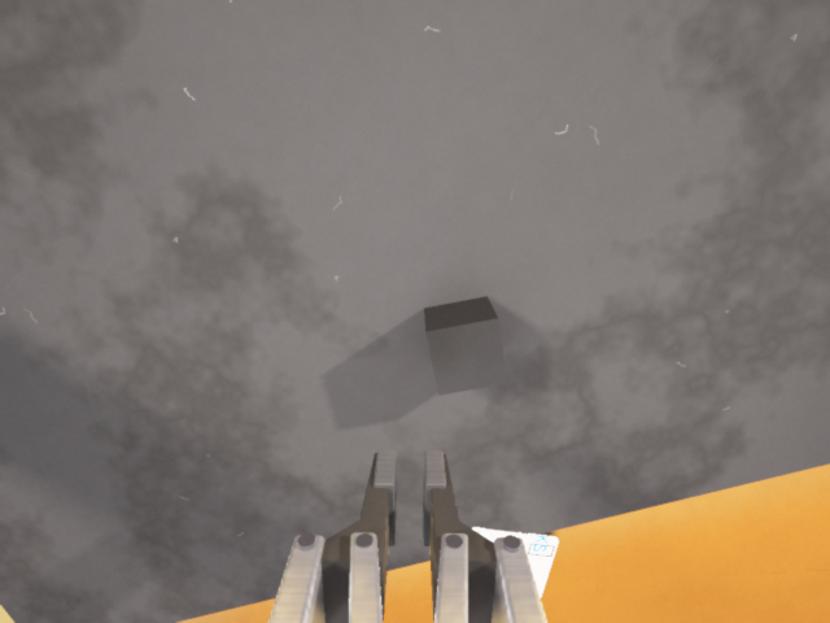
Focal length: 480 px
Straight-line range from the fingertips to the block at (464, 345): 65 mm.
In the tool frame, the up-or-down offset from the tool line to pixel (667, 580) is 148 mm down.
To face pixel (817, 493) head-on, the arm should shift in its camera frame down.
The distance separating pixel (202, 449) from the fingertips is 152 mm.
Seen from the wrist camera, pixel (817, 493) is offset from the fingertips by 237 mm to the right.
